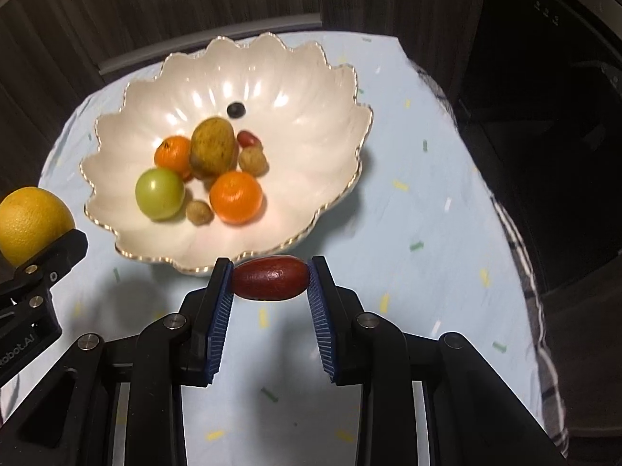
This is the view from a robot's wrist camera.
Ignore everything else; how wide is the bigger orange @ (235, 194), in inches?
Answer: 1.7 inches.
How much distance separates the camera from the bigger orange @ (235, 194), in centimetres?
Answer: 24.1 centimetres.
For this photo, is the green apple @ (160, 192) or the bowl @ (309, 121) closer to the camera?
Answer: The green apple.
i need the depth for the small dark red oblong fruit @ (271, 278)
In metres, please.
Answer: 0.110 metres.
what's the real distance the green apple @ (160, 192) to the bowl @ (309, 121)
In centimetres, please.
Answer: 16.7 centimetres.
